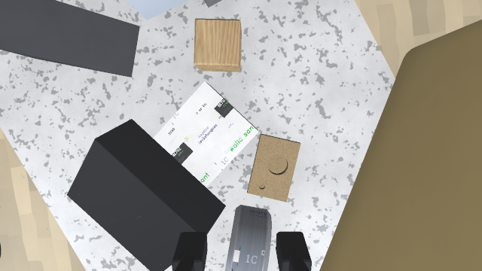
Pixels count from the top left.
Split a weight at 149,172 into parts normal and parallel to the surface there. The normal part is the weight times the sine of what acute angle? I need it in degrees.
29°
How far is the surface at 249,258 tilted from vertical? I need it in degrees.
71°
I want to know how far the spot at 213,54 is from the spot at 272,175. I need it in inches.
5.4 in
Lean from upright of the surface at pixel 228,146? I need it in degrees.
90°
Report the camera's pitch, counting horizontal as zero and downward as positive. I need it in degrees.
85°
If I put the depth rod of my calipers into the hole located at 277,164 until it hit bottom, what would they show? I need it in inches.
0.3 in
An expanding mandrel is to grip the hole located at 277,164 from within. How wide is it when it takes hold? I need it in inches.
0.9 in
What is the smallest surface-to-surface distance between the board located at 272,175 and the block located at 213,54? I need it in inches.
2.7 in
